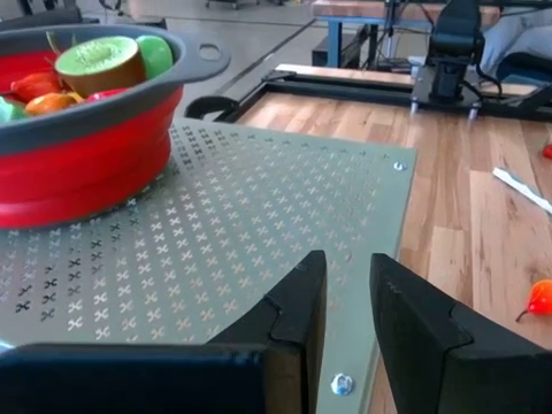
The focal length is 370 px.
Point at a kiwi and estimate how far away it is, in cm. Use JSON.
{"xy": [99, 67], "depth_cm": 22.6}
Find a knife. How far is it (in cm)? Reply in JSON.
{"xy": [511, 179], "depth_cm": 52.6}
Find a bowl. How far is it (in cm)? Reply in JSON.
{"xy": [43, 170], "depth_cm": 18.0}
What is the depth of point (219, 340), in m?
0.061
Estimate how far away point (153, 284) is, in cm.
19.1
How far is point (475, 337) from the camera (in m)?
0.060
